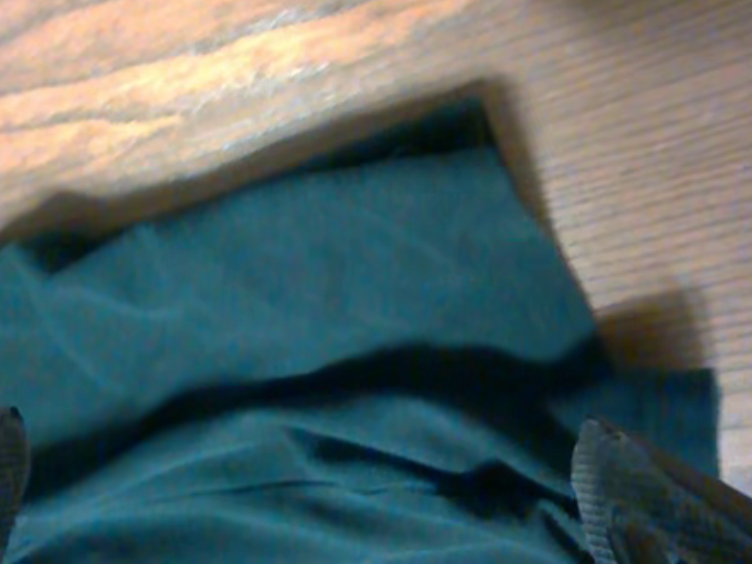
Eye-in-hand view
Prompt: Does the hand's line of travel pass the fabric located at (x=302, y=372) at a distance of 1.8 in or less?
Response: no

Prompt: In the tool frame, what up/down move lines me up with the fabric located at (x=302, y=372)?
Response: down by 2.7 in

